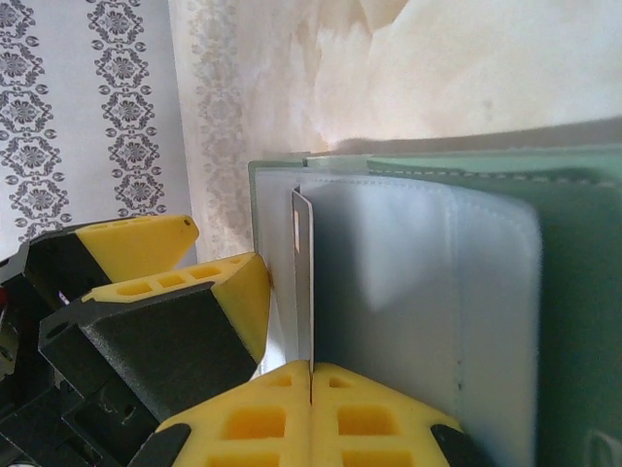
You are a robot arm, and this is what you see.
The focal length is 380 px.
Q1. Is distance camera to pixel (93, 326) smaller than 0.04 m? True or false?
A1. false

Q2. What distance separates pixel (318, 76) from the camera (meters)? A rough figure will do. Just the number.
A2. 0.11

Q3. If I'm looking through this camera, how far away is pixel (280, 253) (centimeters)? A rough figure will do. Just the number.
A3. 14

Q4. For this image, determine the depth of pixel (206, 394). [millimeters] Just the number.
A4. 123

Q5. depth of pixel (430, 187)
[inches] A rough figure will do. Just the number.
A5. 3

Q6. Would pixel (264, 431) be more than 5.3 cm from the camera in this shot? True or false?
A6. true

